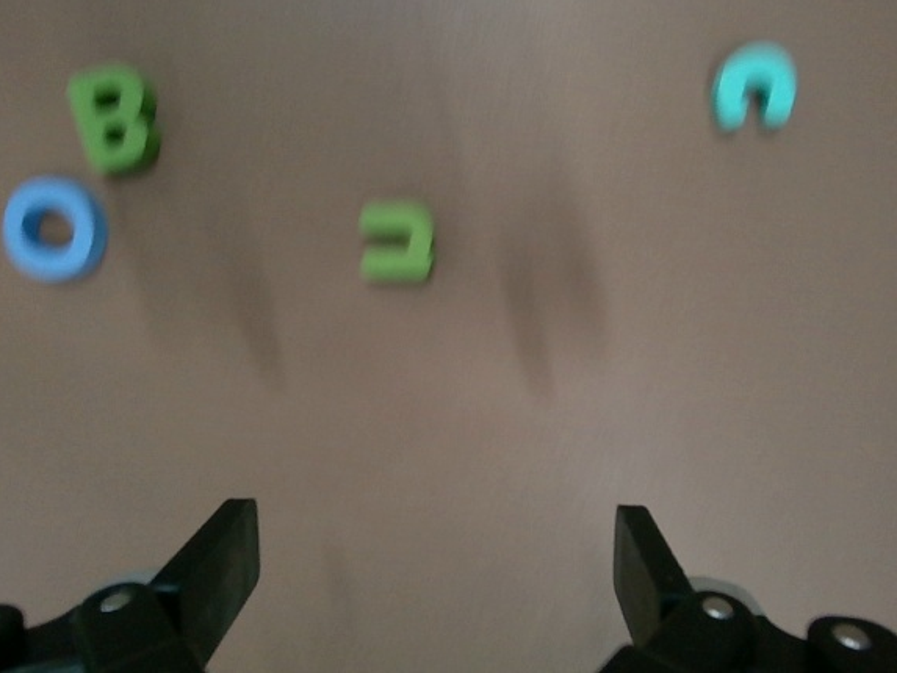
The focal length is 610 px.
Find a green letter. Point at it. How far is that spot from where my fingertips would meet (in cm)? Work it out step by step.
Where the fingertips would meet: at (438, 533), depth ≈ 16.4 cm
Green letter: at (111, 97), depth ≈ 20.6 cm
Forward = object depth - fingertip depth = 20.6 - 16.4 = 4.2 cm
Right of the fingertips ≈ -11.4 cm
Down from the fingertips ≈ -13.3 cm
Total distance = √(forward² + right² + down²) = √(4.2² + (-11.4)² + (-13.3)²) = 18.0 cm
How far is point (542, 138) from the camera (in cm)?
20.4
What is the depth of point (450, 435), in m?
0.217
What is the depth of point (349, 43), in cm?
20.3
